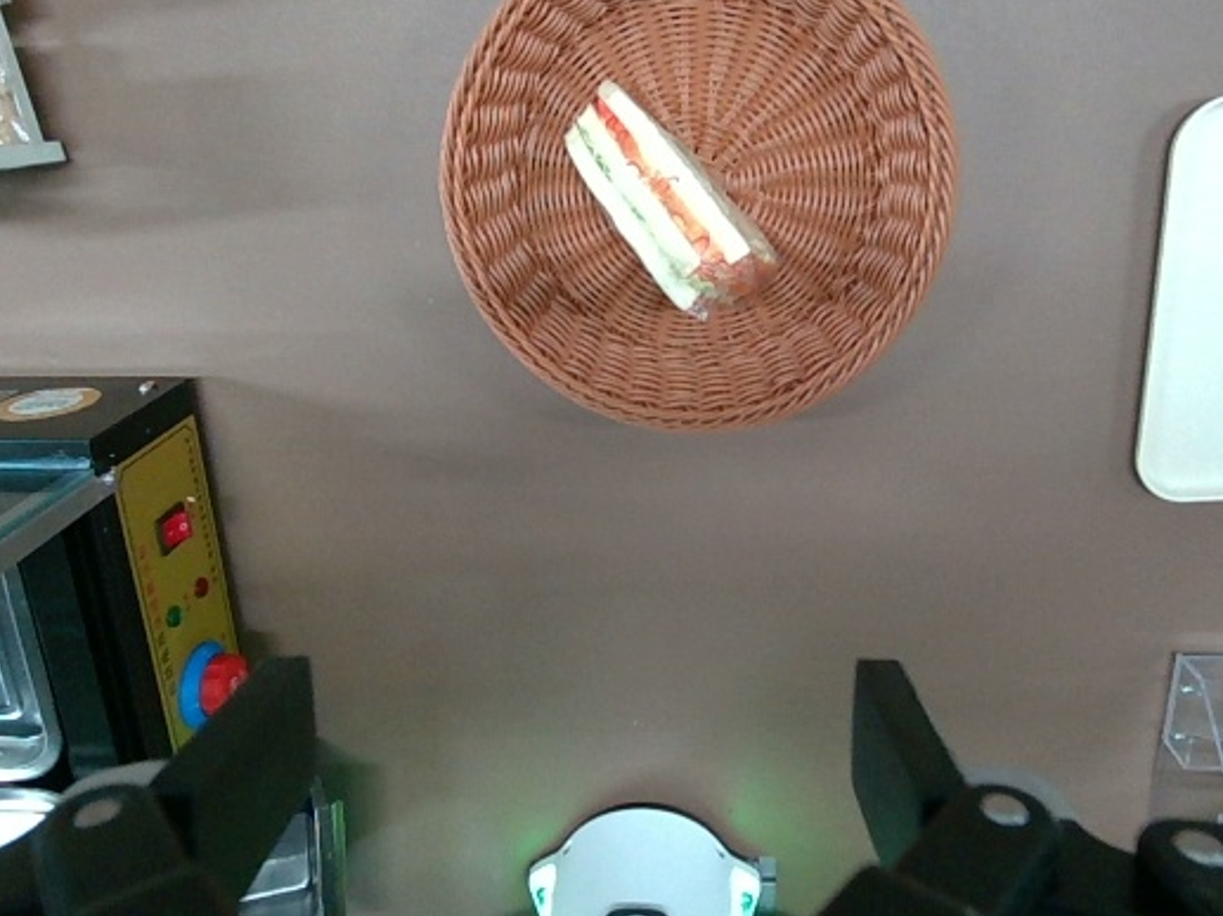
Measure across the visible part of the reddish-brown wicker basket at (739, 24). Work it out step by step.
Physical size ≈ 28.8 cm
Edge pixels: (443, 168), (954, 168)
Size in pixels = 954 - 443 = 511 px
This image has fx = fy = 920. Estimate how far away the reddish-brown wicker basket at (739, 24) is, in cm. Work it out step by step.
Distance = focal length * physical size / size in pixels = 920 * 28.8 / 511 = 51.9 cm
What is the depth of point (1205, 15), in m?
0.53
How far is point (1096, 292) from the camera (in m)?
0.58
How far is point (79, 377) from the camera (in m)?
0.63
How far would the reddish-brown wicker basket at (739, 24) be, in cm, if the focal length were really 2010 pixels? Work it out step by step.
Distance = focal length * physical size / size in pixels = 2010 * 28.8 / 511 = 113.3 cm
